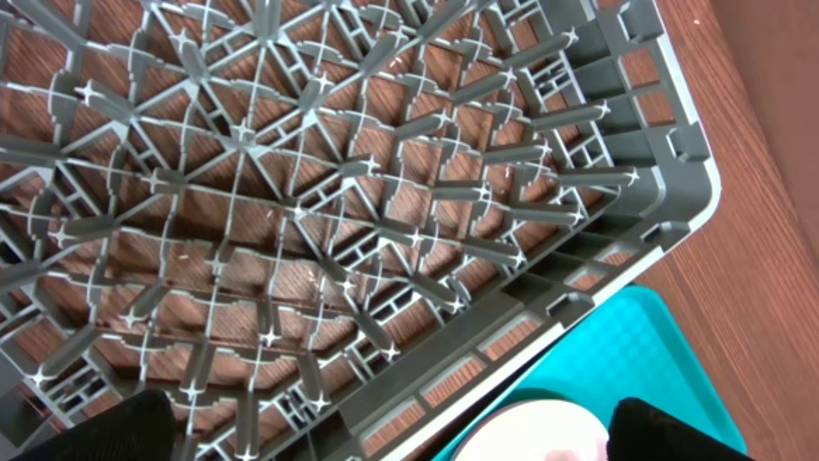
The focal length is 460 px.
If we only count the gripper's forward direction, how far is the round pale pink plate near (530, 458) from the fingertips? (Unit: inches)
8.7 inches
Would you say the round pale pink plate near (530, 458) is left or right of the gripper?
Right
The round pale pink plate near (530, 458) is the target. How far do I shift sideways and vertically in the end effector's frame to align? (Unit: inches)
Right by 5.0 inches, then down by 11.0 inches
